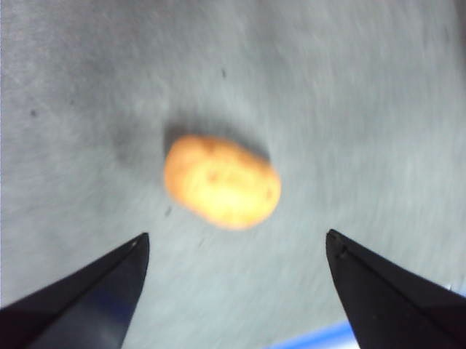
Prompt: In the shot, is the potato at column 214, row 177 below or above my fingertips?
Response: In the shot, the potato at column 214, row 177 is above the fingertips.

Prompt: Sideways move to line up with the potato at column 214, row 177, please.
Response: That's 1.7 cm to the left.

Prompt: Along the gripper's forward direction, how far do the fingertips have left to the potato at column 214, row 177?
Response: The potato at column 214, row 177: 9.8 cm.

